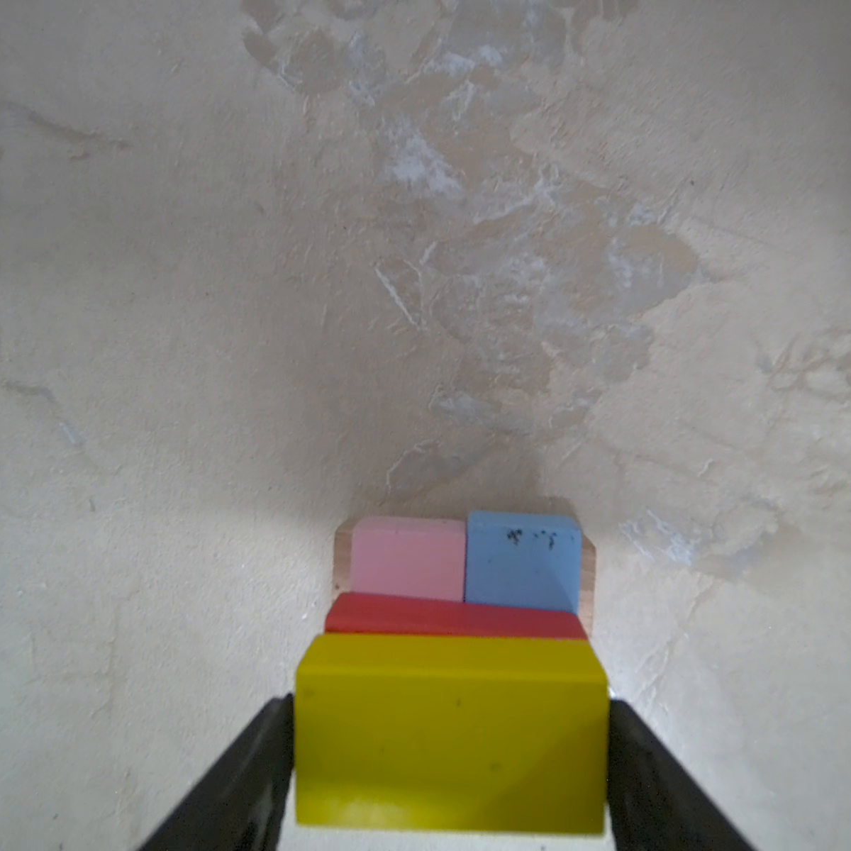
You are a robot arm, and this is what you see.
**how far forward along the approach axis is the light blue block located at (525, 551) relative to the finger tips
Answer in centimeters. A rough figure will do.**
3 centimeters.

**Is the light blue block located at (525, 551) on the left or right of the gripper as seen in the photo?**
Right.

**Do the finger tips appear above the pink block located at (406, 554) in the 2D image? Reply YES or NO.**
NO.

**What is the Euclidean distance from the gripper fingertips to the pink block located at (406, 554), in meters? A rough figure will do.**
0.03 meters.

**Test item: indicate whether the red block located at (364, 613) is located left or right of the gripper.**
Left.

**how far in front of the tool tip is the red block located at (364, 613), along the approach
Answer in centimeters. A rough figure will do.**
2 centimeters.

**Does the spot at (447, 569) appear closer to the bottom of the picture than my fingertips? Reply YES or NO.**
NO.

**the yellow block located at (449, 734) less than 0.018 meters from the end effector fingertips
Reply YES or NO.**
YES.

